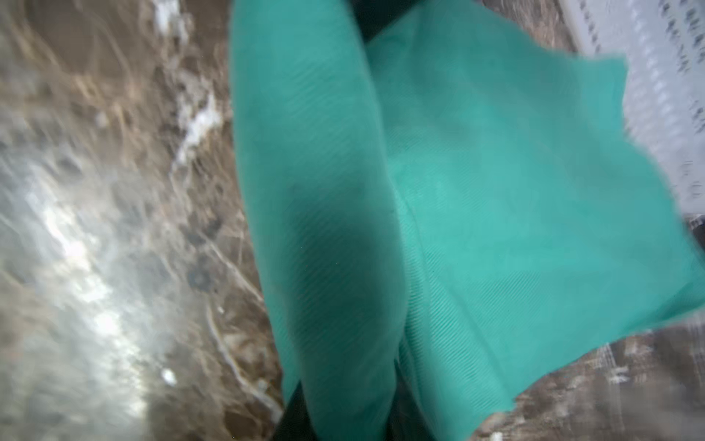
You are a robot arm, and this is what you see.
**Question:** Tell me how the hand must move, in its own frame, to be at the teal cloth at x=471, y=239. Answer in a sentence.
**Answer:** The fingertips need to go 65 millimeters to the right, 21 millimeters up and 54 millimeters forward.

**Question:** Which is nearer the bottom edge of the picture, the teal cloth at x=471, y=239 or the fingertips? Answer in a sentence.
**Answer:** The fingertips are nearer the bottom of the picture than the teal cloth at x=471, y=239.

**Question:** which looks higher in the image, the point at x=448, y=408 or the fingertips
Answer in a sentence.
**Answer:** The fingertips are higher in the image.

